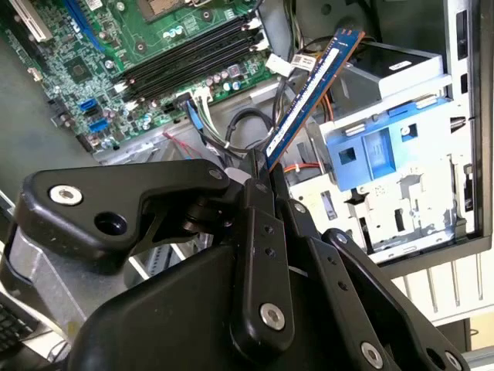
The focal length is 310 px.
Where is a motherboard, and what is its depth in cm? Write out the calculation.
Location: (112, 62)
Endpoints: (32, 76), (271, 76)
Size in the image = 271 - 32 = 239 px
Physical size ≈ 25.0 cm
Depth = focal length × physical size / size in the image = 310 × 25.0 / 239 = 32.4 cm
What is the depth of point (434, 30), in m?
0.195
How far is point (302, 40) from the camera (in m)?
0.312
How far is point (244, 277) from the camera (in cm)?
7.2
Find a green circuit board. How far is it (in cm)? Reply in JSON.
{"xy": [78, 71], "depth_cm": 31.9}
